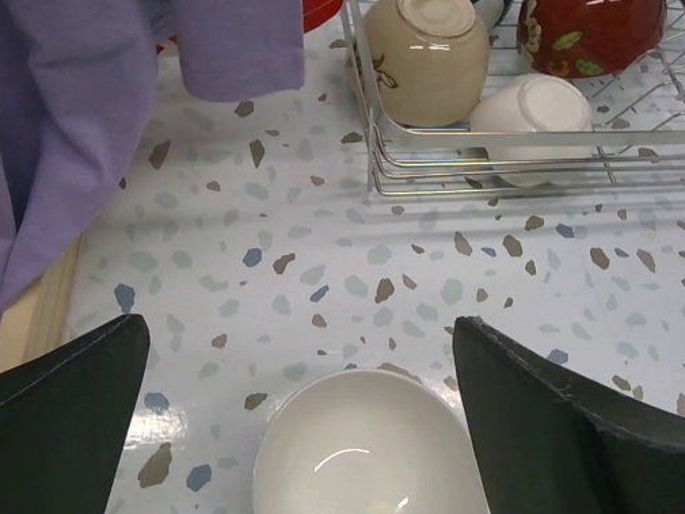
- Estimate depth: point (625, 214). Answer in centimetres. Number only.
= 44.0
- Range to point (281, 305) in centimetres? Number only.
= 36.0
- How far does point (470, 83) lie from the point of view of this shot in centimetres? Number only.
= 39.7
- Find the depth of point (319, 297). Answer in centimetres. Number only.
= 36.7
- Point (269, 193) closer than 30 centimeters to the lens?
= No
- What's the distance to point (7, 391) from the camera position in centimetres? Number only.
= 8.8
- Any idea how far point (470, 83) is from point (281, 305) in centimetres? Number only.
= 21.7
